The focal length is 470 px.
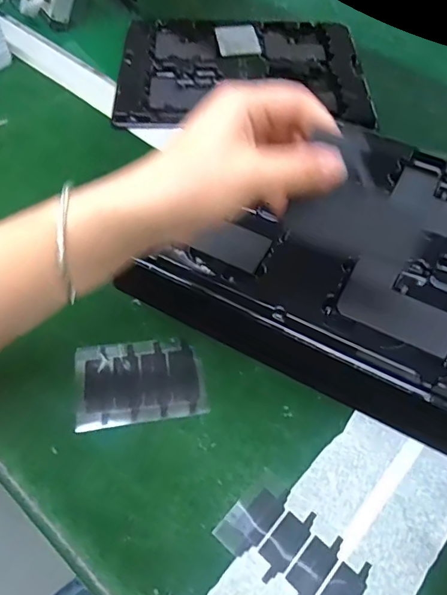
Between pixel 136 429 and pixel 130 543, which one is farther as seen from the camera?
pixel 136 429

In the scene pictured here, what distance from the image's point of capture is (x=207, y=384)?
35.7 cm

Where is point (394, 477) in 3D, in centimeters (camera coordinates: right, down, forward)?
(11.6, 12.2, 32.2)

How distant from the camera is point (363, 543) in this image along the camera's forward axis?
29.9 centimetres

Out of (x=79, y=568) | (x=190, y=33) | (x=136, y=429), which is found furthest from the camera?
(x=190, y=33)

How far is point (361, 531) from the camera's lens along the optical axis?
303 mm

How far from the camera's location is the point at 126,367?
1.187 feet

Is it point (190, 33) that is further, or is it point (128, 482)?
point (190, 33)

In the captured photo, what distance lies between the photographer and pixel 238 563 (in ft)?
0.956

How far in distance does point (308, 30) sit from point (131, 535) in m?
0.613

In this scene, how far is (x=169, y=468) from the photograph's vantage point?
32.0 centimetres

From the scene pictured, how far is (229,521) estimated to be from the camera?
303mm

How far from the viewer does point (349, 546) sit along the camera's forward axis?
0.298 meters

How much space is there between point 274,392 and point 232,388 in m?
0.032

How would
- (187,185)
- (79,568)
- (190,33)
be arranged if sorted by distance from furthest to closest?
(190,33) → (79,568) → (187,185)

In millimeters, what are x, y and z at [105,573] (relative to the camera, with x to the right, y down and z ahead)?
(-71, 167, 286)

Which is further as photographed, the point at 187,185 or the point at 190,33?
the point at 190,33

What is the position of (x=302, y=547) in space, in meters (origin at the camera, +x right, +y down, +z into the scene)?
(0.050, 0.157, 0.297)

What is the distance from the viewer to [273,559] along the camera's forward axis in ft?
0.959

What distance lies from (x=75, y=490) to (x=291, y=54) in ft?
1.775

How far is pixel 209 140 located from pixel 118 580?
259 mm

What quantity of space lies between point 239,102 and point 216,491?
0.240 meters

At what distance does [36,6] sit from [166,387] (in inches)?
21.33
